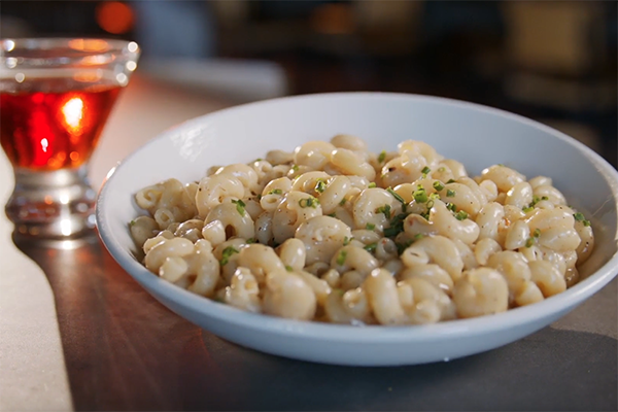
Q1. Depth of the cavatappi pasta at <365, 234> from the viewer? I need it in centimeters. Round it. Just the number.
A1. 45

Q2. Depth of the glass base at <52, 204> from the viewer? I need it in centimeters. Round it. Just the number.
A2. 56

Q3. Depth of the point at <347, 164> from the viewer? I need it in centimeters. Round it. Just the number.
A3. 52

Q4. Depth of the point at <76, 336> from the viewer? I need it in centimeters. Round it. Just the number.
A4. 46

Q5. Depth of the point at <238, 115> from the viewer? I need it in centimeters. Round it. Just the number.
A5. 57

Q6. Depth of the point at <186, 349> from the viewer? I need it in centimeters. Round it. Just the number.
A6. 45

